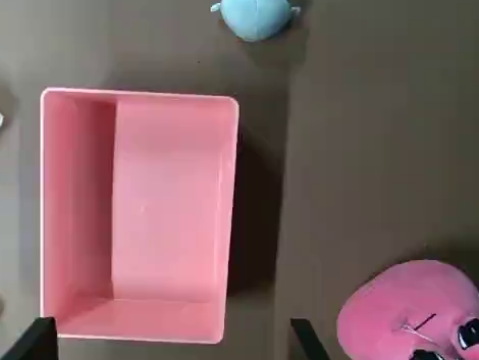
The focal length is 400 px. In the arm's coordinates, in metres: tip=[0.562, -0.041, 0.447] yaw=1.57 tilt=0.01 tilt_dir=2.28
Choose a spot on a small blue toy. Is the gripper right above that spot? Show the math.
Small blue toy: at (255, 9)
Spot straight below the gripper: (191, 187)
Offset right in the picture ≈ 0.085 m
Offset up in the picture ≈ 0.234 m
Picture right, in the arm's axes = (cos(yaw), sin(yaw)) = (cos(1.57), sin(1.57)) = (0.001, 1.000)
Picture up, in the arm's axes = (-sin(yaw), cos(yaw)) = (-1.000, 0.001)
Move = offset right × picture right + offset up × picture up = 0.085 × (0.001, 1.000) + 0.234 × (-1.000, 0.001) = (-0.234, 0.085) m
Target = tip + move = (0.562, -0.041) + (-0.234, 0.085) = (0.328, 0.044) m
Length of the move = √((-0.234)² + 0.085²) = 0.249 m
Lined up (within 0.02 m)? 0.249 ≥ 0.02, so no
